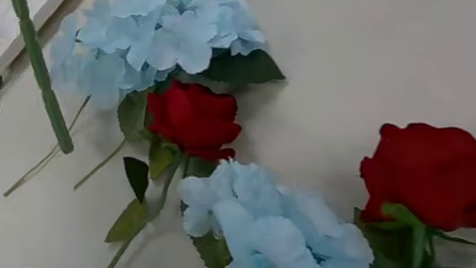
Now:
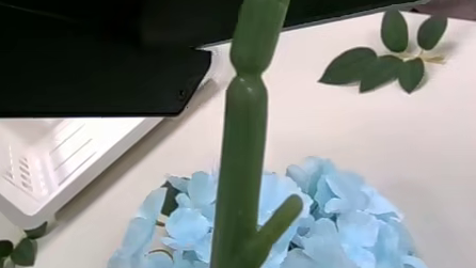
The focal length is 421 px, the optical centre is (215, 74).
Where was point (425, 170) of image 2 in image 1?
out of view
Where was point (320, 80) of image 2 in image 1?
out of view
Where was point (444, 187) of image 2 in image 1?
out of view
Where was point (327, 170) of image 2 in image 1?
out of view
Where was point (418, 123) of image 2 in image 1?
out of view
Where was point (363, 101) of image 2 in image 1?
out of view
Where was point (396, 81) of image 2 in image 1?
out of view
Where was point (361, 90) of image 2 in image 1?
out of view
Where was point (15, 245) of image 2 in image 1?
out of view
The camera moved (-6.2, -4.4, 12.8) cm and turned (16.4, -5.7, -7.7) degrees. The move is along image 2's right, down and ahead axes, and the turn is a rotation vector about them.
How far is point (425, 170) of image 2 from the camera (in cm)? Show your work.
In image 1: out of view, so can't triangulate
Depth by eye ≈ 36.2 cm
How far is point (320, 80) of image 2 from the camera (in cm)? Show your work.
In image 1: out of view, so can't triangulate
Depth by eye ≈ 52.0 cm
